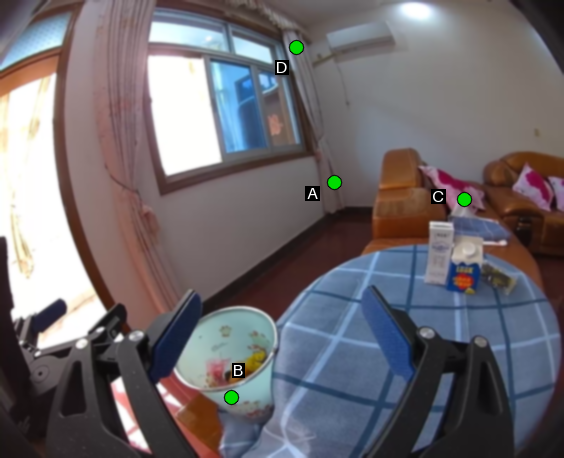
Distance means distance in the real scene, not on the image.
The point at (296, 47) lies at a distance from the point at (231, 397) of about 2.99 m.
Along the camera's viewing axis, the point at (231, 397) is 0.27 m out.
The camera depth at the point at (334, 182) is 2.57 m.
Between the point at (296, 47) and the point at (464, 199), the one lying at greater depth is the point at (296, 47).
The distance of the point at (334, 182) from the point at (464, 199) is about 1.67 m.
